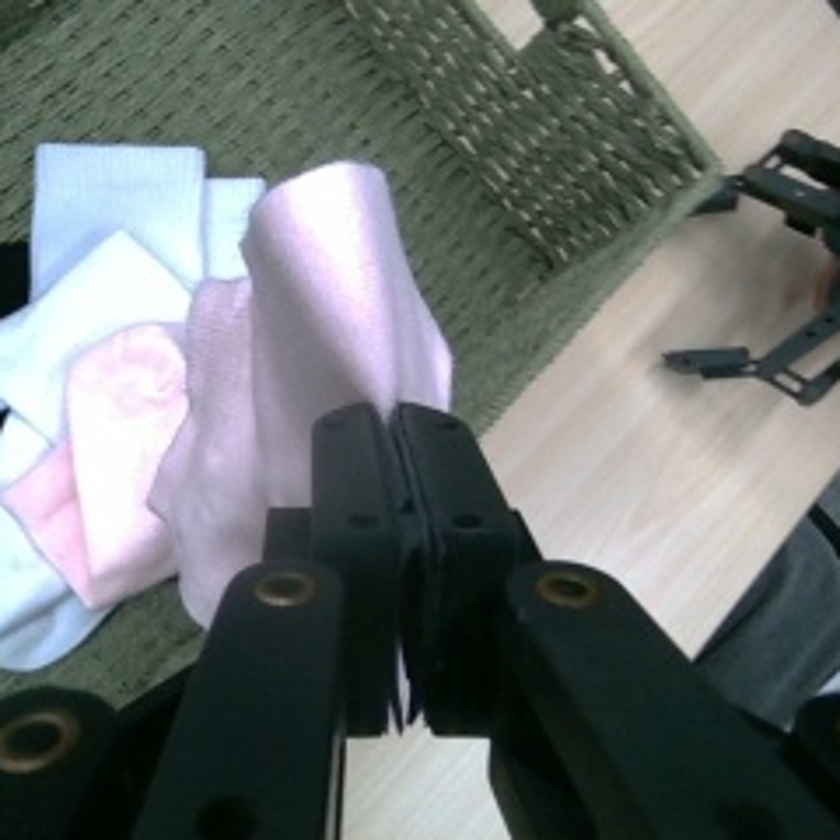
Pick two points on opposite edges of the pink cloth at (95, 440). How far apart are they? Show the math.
Actual size ≈ 9.5 cm
Edge pixels: (81, 599), (104, 341)
Apparent size = √((104 − 81)² + (599 − 341)²) = 259 px
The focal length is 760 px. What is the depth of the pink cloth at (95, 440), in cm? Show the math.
Distance = focal length × actual size ÷ apparent size = 760 × 9.5 ÷ 259 = 27.9 cm
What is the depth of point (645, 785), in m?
0.049
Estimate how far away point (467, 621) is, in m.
0.080
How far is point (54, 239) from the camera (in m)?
0.309
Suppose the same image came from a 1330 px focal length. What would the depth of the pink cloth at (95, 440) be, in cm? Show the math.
Distance = focal length × actual size ÷ apparent size = 1330 × 9.5 ÷ 259 = 48.8 cm
